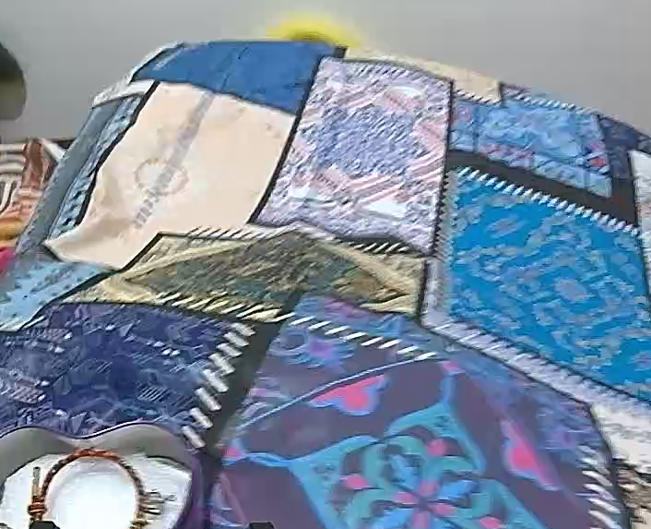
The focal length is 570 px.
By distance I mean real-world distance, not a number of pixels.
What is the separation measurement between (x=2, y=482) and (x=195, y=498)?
87 mm

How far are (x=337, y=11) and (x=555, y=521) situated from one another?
129.4cm

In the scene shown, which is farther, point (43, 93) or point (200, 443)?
point (43, 93)

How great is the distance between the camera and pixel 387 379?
277mm

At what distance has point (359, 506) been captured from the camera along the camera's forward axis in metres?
0.22

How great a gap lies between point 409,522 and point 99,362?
0.17 m

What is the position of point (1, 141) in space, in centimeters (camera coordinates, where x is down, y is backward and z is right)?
(-45.5, -164.1, -101.8)

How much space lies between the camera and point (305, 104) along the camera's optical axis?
0.66m

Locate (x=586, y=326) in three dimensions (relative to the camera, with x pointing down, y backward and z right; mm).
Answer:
(37, -449, 226)

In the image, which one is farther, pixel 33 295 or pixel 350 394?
pixel 33 295

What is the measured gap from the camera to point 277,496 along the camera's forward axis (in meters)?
0.23

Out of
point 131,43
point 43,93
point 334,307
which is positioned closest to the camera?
point 334,307

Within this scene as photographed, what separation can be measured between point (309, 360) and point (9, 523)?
16.0 cm

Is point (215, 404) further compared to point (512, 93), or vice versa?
point (512, 93)

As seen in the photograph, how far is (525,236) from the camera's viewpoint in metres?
0.54

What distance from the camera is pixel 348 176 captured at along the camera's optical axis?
1.900 ft

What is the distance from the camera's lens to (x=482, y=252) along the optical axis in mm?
518

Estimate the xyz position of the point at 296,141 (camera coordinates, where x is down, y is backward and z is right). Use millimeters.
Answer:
(-135, -623, -26)

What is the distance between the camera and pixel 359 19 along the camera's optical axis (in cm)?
130.1

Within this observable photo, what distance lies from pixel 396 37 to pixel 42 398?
1263 millimetres

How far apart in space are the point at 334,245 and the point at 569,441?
25.8 centimetres

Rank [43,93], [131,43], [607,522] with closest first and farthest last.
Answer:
[607,522] < [131,43] < [43,93]

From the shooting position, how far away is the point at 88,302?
0.33m
